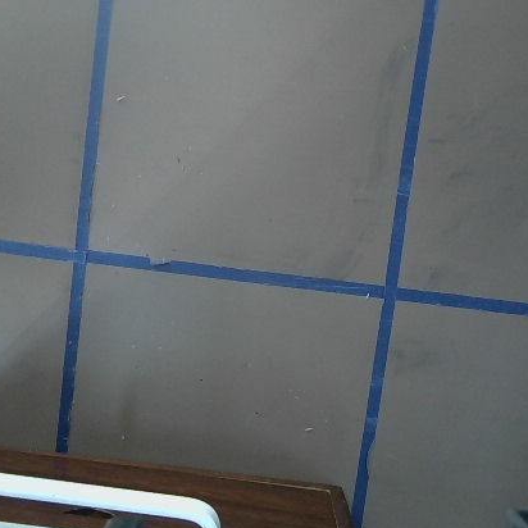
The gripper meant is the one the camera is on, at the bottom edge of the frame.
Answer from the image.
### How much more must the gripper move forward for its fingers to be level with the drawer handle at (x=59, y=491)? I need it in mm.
143 millimetres

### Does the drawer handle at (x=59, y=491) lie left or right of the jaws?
Left

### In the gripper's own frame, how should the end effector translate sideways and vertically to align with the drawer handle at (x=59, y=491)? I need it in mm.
Left by 126 millimetres and down by 52 millimetres

